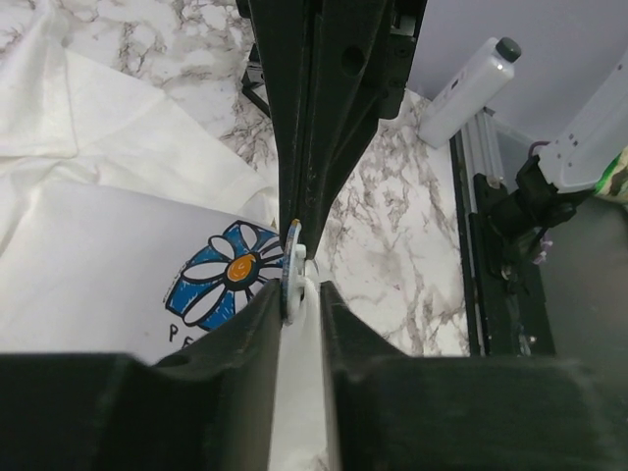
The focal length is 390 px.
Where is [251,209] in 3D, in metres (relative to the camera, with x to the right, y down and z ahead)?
(-0.072, -0.034, 0.426)

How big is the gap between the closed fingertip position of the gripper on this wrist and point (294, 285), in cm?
0.8

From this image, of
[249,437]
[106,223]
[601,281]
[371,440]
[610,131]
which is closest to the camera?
[371,440]

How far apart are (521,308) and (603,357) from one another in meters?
0.17

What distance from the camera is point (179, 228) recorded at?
1.255ft

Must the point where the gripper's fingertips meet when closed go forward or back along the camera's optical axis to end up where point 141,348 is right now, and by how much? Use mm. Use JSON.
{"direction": "forward", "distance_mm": 170}

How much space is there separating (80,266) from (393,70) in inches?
11.94

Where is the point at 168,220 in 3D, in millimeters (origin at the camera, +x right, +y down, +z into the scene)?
(-148, -20, 381)

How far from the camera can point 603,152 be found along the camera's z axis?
42.5 centimetres

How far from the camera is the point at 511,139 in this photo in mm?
786

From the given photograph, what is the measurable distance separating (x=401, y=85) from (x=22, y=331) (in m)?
0.32

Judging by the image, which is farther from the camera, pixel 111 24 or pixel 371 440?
pixel 111 24

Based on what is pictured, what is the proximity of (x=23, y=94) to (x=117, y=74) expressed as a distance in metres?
0.10

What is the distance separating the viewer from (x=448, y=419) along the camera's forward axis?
31 mm

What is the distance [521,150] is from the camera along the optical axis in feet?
2.57

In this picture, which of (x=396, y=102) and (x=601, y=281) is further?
(x=601, y=281)

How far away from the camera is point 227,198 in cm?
41.9

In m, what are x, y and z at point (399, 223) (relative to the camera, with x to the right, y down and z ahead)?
(0.114, -0.023, 0.527)

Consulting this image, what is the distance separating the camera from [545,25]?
0.64m

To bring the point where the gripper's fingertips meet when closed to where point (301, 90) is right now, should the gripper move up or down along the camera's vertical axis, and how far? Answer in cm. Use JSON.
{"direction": "up", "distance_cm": 7.2}

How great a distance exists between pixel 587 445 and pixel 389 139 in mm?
609

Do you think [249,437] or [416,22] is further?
[416,22]

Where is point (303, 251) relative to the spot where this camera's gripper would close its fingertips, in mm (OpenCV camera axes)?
(1, -14, 10)

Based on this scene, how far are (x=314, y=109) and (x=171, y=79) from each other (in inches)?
15.95

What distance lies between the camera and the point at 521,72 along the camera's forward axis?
2.336 ft

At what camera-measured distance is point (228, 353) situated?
0.261ft

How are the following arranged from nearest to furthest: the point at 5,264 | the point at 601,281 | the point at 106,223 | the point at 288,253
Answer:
the point at 288,253 < the point at 5,264 < the point at 106,223 < the point at 601,281
